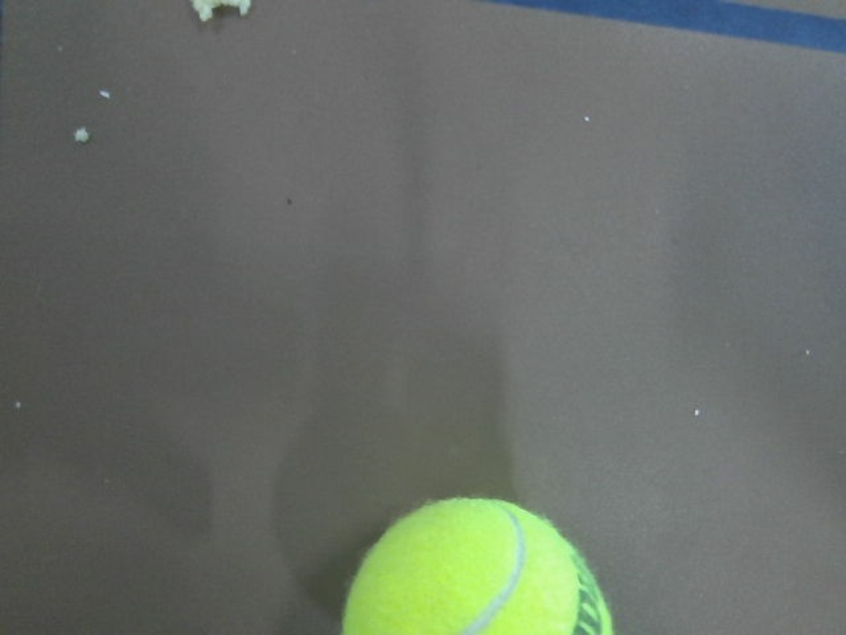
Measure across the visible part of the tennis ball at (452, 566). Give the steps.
True span ≈ 5.9 cm
Opposite edges: (361, 566), (586, 566)
Span in pixels = 586 − 361 = 225 px
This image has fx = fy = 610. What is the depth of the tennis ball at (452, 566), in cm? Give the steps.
Distance from the camera = focal length × true span ÷ span in pixels = 610 × 5.9 ÷ 225 = 16.0 cm
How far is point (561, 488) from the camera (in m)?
0.19
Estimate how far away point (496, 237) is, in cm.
18.1
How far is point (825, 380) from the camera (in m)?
0.19
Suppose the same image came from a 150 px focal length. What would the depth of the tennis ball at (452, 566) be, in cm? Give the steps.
Distance from the camera = focal length × true span ÷ span in pixels = 150 × 5.9 ÷ 225 = 3.9 cm
